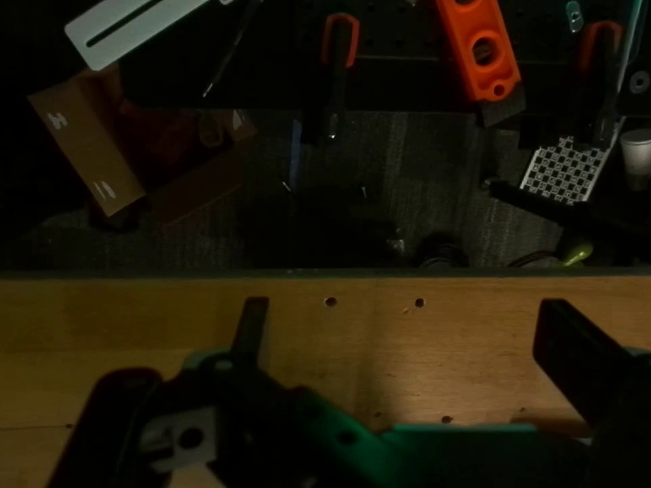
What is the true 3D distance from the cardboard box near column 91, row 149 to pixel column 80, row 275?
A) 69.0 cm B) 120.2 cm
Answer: A
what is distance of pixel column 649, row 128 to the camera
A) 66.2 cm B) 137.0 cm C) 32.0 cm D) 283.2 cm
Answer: B
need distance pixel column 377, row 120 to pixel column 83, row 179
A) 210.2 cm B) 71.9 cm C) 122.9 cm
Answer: B
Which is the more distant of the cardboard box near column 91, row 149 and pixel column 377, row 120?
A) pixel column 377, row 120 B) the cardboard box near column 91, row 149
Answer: A
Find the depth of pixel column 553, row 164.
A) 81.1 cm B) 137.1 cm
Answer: B
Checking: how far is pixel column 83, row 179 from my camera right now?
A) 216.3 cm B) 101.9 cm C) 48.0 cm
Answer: B
